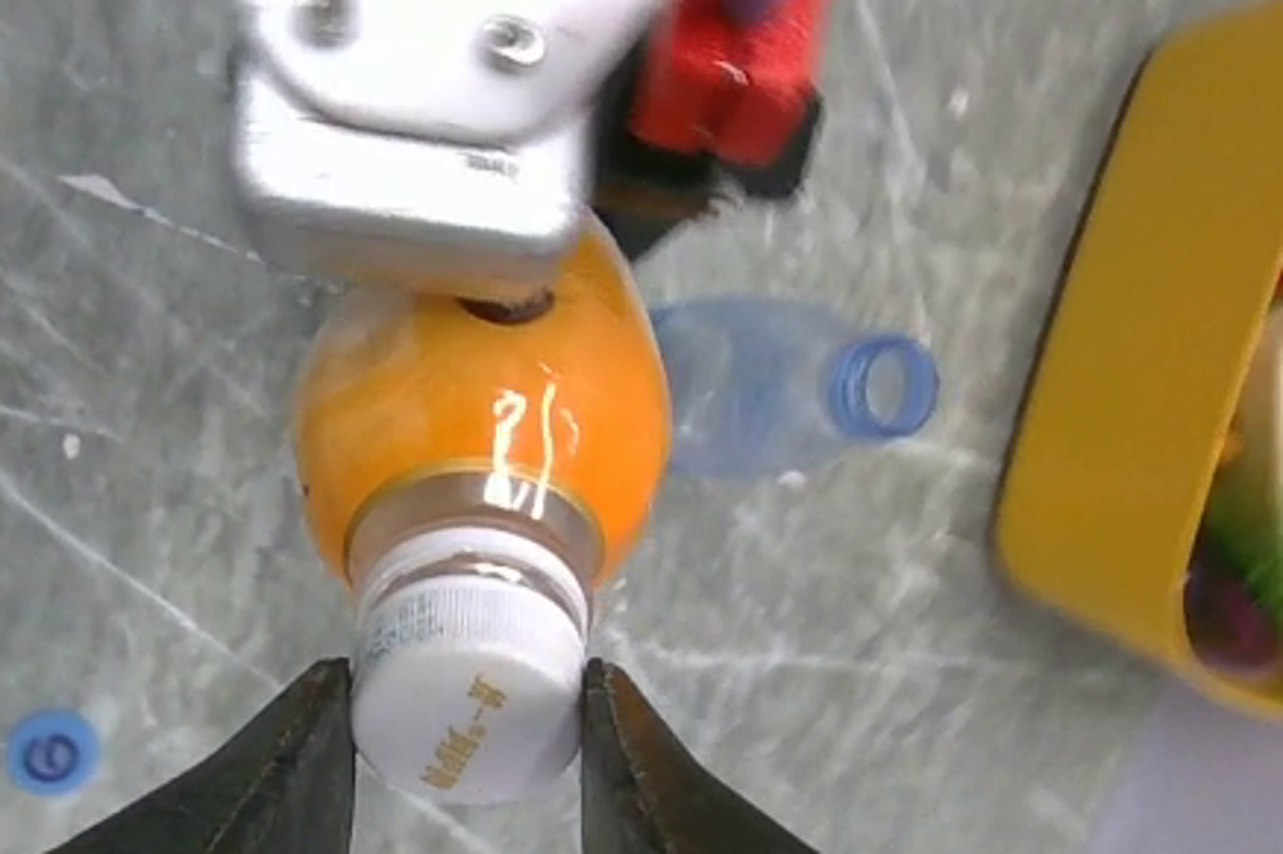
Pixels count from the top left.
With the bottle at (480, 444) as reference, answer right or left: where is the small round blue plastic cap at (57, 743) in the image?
left
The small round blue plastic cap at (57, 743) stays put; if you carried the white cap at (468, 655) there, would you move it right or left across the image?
left
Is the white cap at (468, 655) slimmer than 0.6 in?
no
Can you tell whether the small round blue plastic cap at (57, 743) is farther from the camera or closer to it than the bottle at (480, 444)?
farther
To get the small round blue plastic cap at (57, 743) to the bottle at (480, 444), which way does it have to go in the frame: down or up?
up
